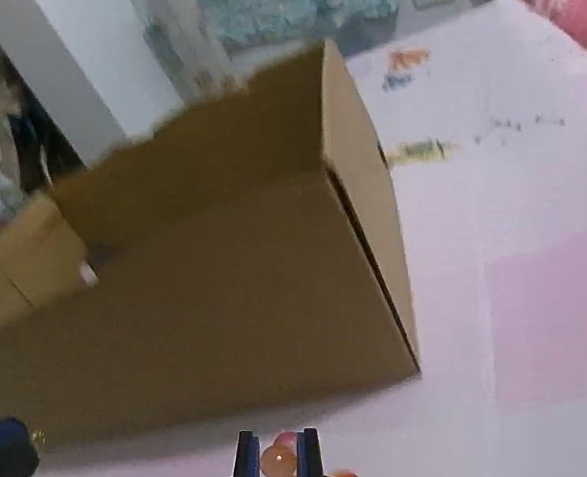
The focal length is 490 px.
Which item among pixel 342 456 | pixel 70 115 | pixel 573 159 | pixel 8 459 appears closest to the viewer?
pixel 8 459

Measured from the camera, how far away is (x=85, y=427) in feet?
0.814

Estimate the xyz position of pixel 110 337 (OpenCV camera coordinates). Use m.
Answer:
(-0.078, 0.040, 0.191)

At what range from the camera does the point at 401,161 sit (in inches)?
13.66

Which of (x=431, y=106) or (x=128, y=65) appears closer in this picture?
(x=431, y=106)

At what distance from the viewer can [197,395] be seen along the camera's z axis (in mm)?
215

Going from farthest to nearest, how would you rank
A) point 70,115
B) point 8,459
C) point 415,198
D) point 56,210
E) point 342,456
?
point 70,115 > point 56,210 > point 415,198 > point 342,456 > point 8,459

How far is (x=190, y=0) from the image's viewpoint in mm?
1735

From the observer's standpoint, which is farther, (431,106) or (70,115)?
(70,115)

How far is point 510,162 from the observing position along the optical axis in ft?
0.918

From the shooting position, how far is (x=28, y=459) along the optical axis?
15.4 centimetres

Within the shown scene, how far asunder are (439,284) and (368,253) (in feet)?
0.286

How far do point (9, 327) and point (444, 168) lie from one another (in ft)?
0.902

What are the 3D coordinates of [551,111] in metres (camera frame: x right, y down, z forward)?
(0.179, -0.096, 0.299)

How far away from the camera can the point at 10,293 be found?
0.323 metres

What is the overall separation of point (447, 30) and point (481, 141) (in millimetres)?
317

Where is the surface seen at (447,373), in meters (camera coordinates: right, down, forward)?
(0.064, 0.054, 0.188)

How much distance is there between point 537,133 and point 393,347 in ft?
0.651

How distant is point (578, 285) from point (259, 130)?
226 millimetres

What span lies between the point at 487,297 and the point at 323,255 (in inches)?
3.76

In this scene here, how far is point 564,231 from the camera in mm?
212

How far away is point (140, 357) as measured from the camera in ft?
0.653

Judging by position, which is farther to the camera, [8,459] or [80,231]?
[80,231]
